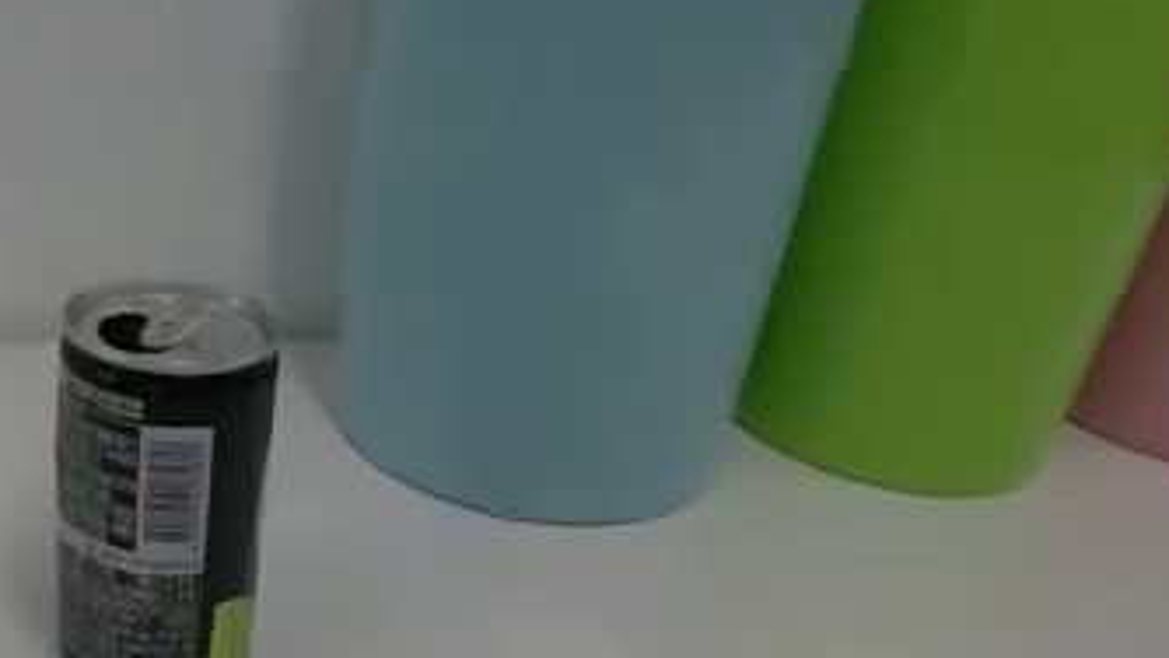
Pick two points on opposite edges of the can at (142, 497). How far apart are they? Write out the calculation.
True size ~ 5.0 cm
Endpoints: (58, 493), (261, 503)
Size in pixels = sqrt((261 - 58)**2 + (503 - 493)**2) = 203 px
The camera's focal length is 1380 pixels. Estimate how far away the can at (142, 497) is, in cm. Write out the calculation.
Distance = focal length * true size / size in pixels = 1380 * 5.0 / 203 = 34.0 cm
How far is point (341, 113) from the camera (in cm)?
53.6
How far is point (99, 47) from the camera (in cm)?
49.3
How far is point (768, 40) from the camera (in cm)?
40.0
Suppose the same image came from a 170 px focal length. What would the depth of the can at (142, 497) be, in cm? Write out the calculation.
Distance = focal length * true size / size in pixels = 170 * 5.0 / 203 = 4.2 cm
